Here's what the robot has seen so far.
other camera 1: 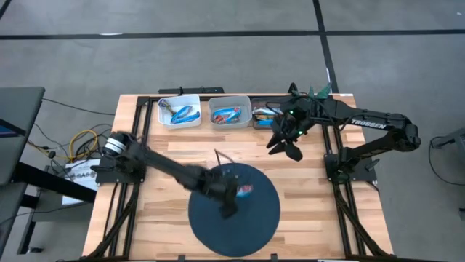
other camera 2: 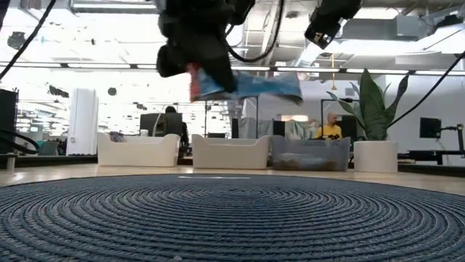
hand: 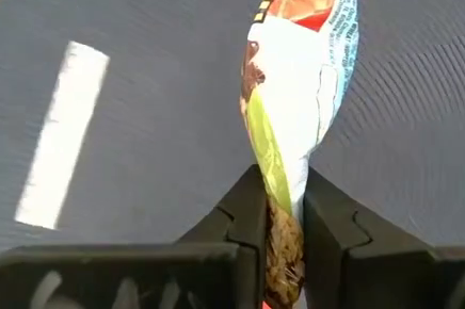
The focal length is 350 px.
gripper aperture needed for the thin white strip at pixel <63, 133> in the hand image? 2.1 cm or so.
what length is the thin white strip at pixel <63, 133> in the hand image 9.5 cm, roughly.
